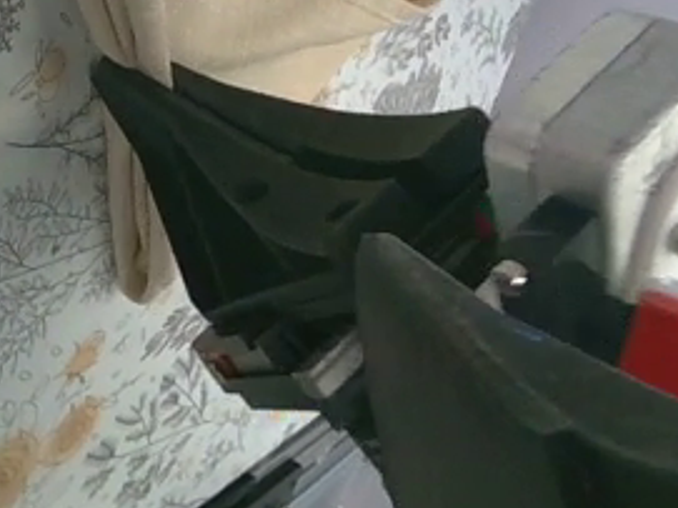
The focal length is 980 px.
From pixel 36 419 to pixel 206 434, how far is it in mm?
176

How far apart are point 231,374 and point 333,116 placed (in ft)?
0.25

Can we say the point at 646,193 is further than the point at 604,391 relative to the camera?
Yes

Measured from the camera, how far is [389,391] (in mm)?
128

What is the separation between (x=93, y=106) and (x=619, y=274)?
18.2cm

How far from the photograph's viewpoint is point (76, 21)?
0.868 ft

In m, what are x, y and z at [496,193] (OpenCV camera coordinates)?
(0.026, -0.011, 0.172)

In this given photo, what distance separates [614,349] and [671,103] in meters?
0.04

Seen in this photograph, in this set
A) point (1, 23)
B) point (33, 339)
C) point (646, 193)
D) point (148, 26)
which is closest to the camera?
point (646, 193)

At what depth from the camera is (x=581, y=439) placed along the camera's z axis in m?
0.08

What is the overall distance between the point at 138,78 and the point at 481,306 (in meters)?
0.18

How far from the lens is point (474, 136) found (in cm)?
21.8

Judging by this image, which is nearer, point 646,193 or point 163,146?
point 646,193

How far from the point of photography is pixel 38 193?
288mm

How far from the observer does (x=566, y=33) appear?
0.75 meters

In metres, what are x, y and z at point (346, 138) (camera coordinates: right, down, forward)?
(0.001, -0.028, 0.237)

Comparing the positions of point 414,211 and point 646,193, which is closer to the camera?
point 646,193

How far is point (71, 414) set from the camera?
1.232 ft

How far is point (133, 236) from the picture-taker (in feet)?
1.07

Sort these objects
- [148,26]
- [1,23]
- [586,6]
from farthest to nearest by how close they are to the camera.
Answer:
[586,6] → [148,26] → [1,23]

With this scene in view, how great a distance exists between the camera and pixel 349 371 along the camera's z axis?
0.21 meters

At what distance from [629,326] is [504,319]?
0.06 metres

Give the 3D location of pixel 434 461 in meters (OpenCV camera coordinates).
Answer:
(0.009, 0.021, 0.108)
